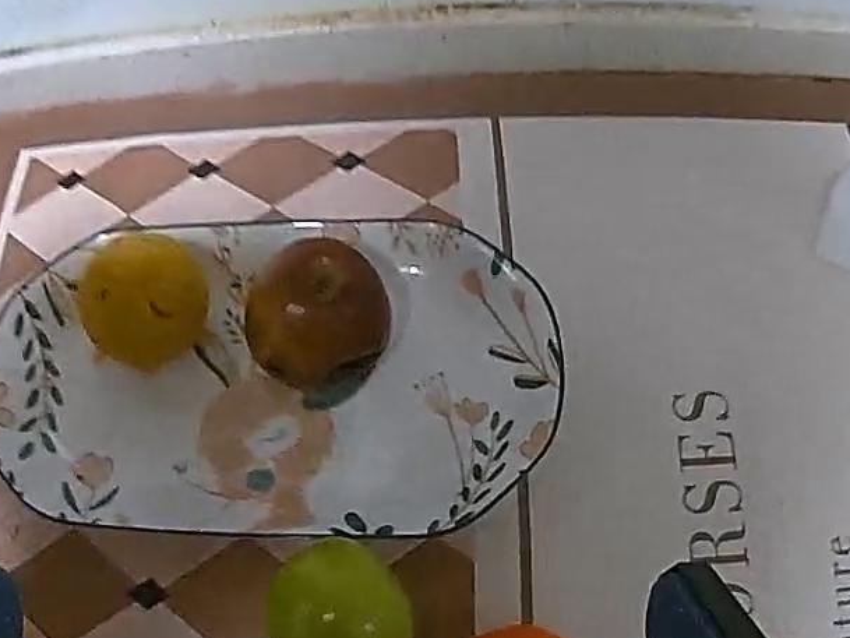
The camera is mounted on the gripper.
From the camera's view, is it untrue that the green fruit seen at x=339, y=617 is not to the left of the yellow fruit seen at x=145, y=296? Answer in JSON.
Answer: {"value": "no"}
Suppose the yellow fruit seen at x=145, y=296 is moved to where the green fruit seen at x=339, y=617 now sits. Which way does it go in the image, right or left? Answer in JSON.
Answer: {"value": "right"}
